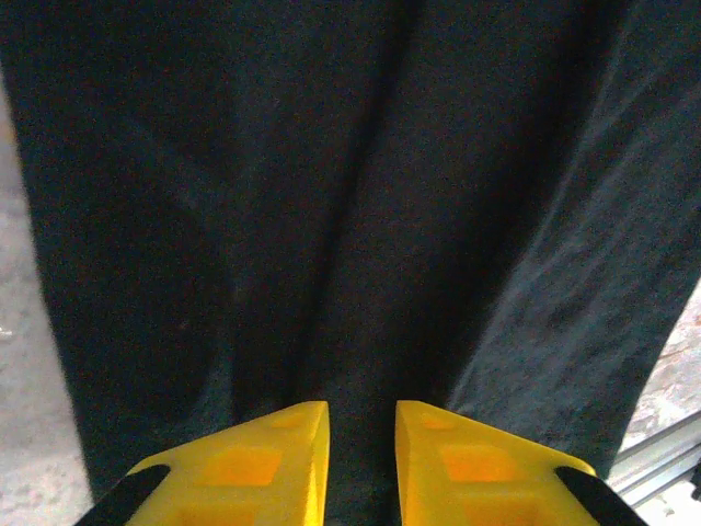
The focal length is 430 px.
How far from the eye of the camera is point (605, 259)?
137 mm

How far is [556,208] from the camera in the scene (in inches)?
4.55

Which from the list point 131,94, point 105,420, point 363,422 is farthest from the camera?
point 363,422

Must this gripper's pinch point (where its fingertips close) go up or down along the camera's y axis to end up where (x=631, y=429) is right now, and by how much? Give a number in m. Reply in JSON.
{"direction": "down", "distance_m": 0.054}

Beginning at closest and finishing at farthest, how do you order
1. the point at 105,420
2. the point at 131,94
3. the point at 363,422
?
the point at 131,94 < the point at 105,420 < the point at 363,422

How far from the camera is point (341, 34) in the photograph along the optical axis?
7.7 centimetres

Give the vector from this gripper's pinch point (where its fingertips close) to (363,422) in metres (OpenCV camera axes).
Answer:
(0.001, 0.009, 0.027)

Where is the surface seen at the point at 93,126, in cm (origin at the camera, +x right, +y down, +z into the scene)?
(-4.1, -2.2, 6.7)

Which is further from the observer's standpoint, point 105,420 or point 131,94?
point 105,420

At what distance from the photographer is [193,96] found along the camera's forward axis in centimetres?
7.1

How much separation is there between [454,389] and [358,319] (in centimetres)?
4.3

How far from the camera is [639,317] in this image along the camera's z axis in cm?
15.9

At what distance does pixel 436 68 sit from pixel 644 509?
35.5 centimetres

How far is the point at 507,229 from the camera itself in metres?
0.11

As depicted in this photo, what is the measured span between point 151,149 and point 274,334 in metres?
0.05

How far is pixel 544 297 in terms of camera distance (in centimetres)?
13.1

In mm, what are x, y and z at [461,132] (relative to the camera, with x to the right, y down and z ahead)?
(24, -30, 96)

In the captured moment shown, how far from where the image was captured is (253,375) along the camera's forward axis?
99mm

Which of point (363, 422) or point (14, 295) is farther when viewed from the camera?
point (363, 422)

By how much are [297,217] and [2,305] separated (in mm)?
53

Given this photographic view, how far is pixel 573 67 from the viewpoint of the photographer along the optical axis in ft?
0.33

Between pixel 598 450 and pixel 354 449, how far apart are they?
4.87 inches

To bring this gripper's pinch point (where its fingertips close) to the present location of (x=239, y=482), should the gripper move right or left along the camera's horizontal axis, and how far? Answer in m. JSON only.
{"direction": "left", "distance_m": 0.021}

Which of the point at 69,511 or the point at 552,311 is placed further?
the point at 552,311

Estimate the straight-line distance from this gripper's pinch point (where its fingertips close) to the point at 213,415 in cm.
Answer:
3.5

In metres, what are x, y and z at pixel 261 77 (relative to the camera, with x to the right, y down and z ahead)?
(-0.016, -0.032, 0.074)

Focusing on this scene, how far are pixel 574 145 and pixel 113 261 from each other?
0.11m
